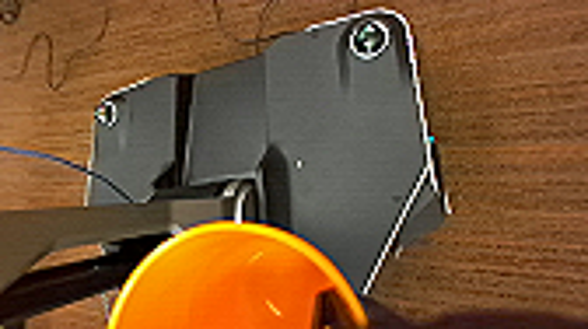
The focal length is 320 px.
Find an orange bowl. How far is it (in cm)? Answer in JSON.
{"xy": [236, 278], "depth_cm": 16.3}
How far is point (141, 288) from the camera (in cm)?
13.1
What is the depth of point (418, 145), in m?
0.411
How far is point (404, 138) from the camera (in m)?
0.419
